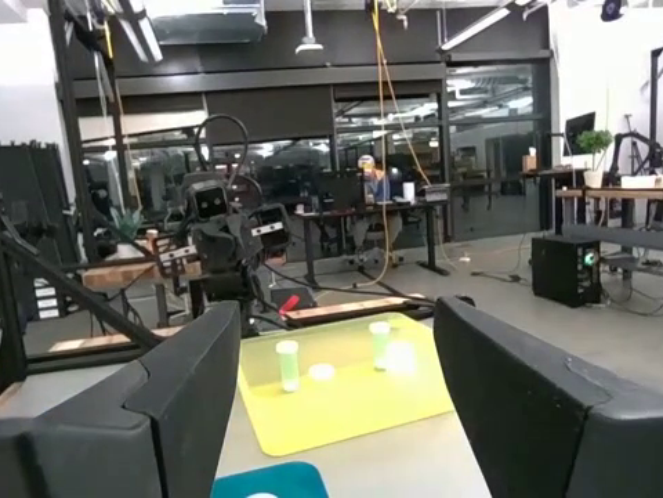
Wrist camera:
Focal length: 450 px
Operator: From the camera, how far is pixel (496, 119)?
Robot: 195.0 inches
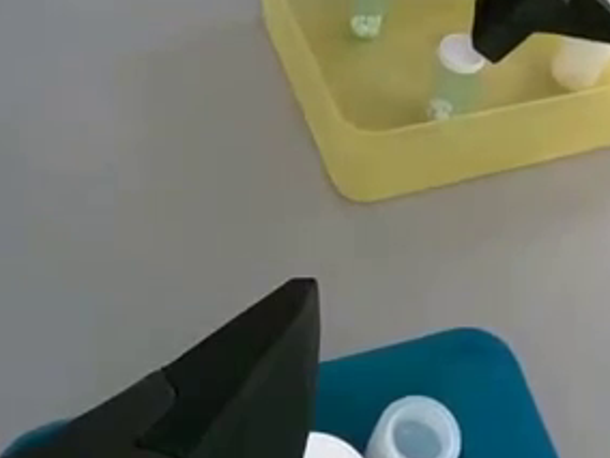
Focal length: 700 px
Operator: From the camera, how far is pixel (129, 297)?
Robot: 13.7 inches
